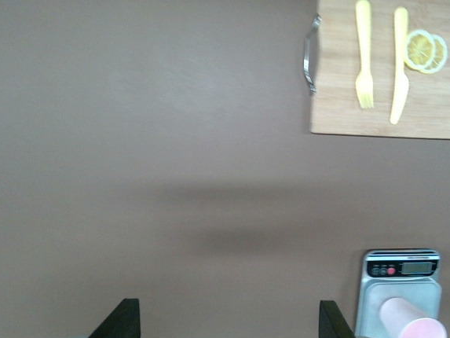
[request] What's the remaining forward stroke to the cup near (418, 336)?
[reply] Approx. 27.6 cm.
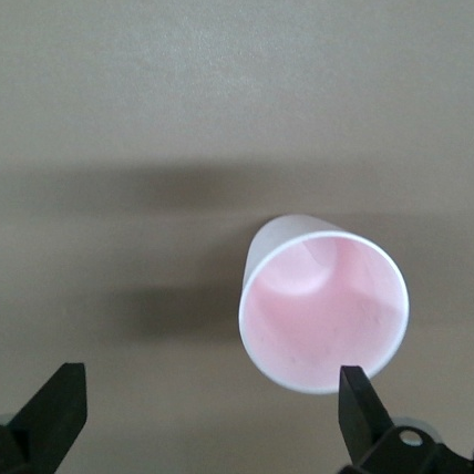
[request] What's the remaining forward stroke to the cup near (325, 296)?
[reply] Approx. 9.0 cm.
